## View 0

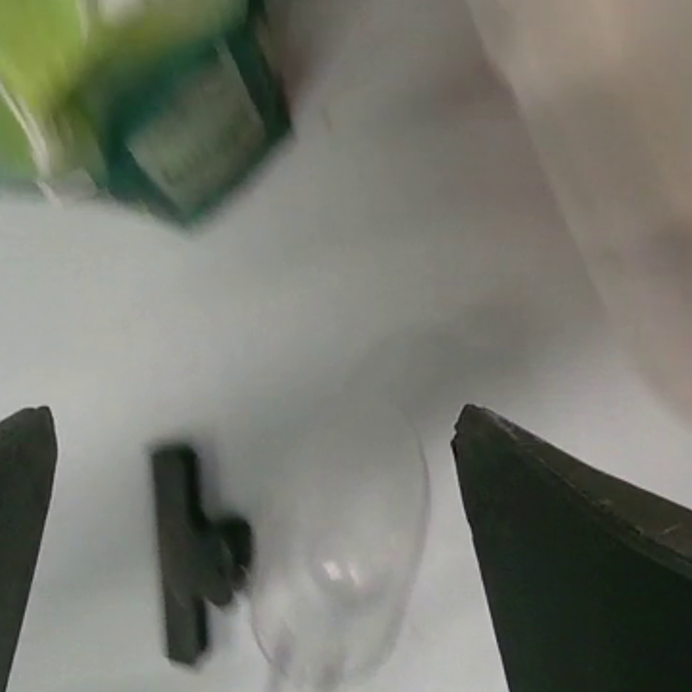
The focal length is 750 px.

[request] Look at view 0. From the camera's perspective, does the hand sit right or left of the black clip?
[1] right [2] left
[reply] 1
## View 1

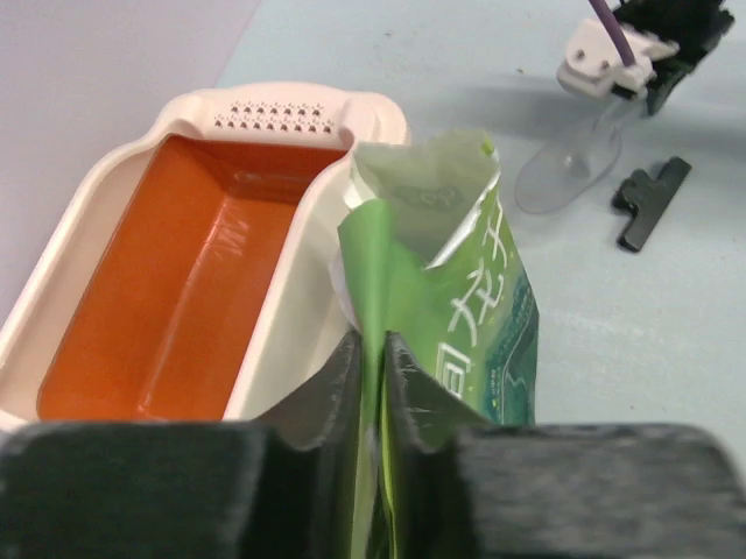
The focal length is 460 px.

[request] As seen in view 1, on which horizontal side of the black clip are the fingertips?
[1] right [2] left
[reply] 2
